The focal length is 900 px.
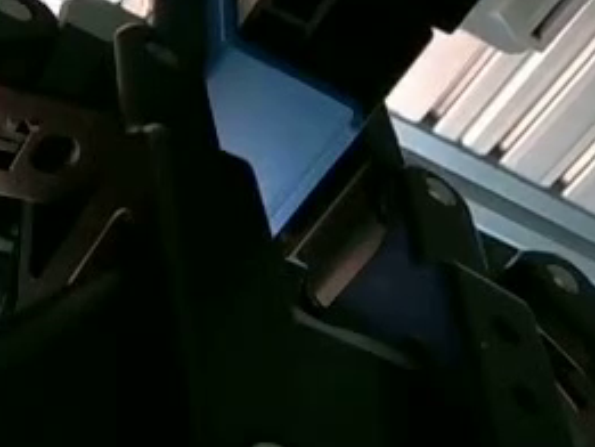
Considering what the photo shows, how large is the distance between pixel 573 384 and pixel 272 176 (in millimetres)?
49

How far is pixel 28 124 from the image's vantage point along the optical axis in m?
0.103

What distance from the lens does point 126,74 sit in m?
0.105

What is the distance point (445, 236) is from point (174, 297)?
5.2cm

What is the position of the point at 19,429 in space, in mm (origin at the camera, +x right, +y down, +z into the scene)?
(-20, 15, 66)

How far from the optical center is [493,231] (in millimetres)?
477

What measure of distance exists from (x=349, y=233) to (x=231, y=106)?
25 millimetres

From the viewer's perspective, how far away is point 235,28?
0.125m

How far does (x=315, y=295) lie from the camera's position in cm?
13.1

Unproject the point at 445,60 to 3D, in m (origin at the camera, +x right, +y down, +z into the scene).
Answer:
(0.066, -0.074, 0.413)

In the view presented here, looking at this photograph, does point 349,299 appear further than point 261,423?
Yes

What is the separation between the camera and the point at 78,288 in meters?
0.082

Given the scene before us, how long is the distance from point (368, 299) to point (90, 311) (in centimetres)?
4.8

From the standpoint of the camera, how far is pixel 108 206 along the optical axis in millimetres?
97

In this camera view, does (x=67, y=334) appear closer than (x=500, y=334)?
Yes

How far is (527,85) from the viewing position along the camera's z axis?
1.392 feet

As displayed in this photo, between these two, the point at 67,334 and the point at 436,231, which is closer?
the point at 67,334

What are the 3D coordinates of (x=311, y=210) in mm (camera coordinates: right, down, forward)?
(2, -2, 140)

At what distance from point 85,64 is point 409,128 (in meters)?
0.332

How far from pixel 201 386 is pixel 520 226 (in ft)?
1.385

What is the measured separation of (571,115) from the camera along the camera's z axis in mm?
438

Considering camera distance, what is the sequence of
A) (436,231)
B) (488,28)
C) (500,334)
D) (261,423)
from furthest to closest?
(488,28), (436,231), (500,334), (261,423)

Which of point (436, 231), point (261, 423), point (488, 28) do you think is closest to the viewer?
point (261, 423)
